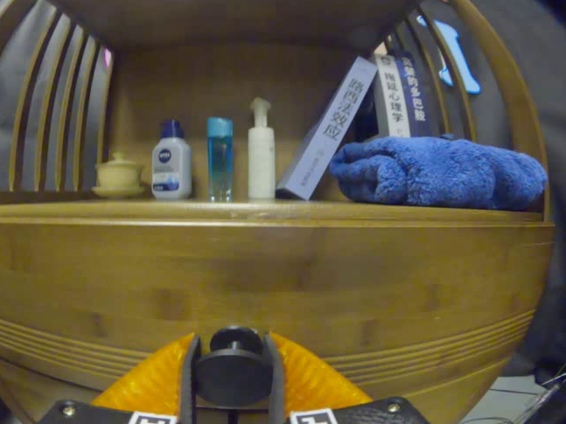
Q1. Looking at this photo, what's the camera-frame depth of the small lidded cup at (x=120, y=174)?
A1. 37 cm

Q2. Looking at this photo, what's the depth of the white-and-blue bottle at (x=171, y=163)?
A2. 39 cm

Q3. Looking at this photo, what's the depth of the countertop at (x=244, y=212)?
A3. 15 cm

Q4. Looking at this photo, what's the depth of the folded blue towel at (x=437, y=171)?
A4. 17 cm

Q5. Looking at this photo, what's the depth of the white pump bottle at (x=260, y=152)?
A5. 44 cm

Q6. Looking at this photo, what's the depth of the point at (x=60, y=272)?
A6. 13 cm

